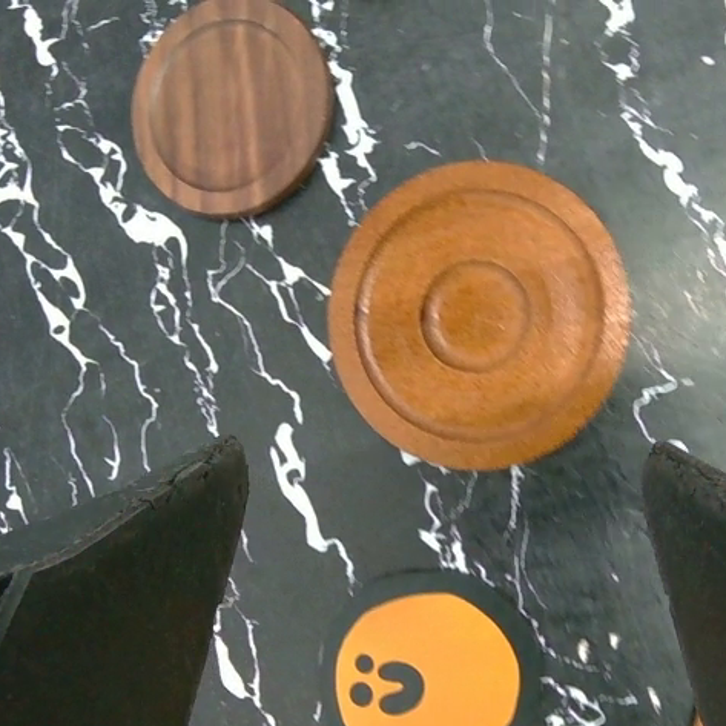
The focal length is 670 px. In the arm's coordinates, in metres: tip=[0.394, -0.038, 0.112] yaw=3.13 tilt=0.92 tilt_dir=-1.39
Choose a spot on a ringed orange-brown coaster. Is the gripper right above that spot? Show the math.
Ringed orange-brown coaster: pixel (481, 303)
Spot straight below the gripper: (506, 430)
Gap right in the image ~ -0.010 m
Gap up in the image ~ 0.045 m
Image right, in the arm's axes = (cos(yaw), sin(yaw)) = (cos(3.13), sin(3.13)) = (-1.000, 0.012)
Image up, in the arm's axes = (-sin(yaw), cos(yaw)) = (-0.012, -1.000)
Move = gap right * image right + gap up * image up = -0.010 * (-1.000, 0.012) + 0.045 * (-0.012, -1.000) = (0.009, -0.045) m
Goal = tip + move = (0.394, -0.038) + (0.009, -0.045) = (0.403, -0.083) m
Distance to move = sqrt(0.009**2 + (-0.045)**2) = 0.046 m
Lined up (within 0.02 m)? 0.046 >= 0.02, so no
